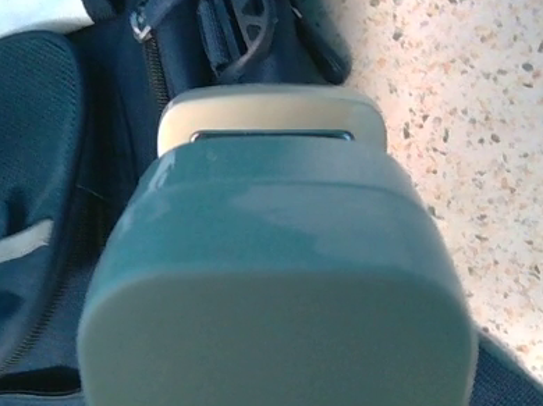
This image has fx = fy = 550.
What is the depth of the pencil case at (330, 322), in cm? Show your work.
True span ≈ 3.6 cm
Edges: (80, 322), (472, 322)
Span in the image = 472 − 80 = 392 px
Depth = focal length × true span ÷ span in the image = 550 × 3.6 ÷ 392 = 5.1 cm
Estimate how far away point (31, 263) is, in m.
0.210
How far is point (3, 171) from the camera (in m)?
0.233
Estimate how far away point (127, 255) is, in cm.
5.1
